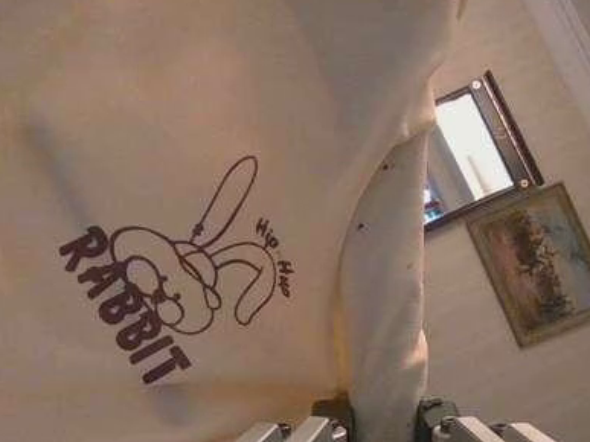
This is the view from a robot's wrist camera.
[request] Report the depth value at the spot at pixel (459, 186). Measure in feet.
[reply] It's roughly 11.6 ft from the lens.
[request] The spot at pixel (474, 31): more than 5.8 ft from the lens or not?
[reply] yep
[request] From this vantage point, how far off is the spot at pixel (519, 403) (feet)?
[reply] Close to 11.0 ft.
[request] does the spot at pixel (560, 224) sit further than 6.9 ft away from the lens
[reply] yep
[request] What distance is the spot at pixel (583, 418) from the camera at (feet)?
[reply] Roughly 10.7 ft.
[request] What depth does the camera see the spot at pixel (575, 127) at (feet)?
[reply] Somewhere near 11.5 ft.
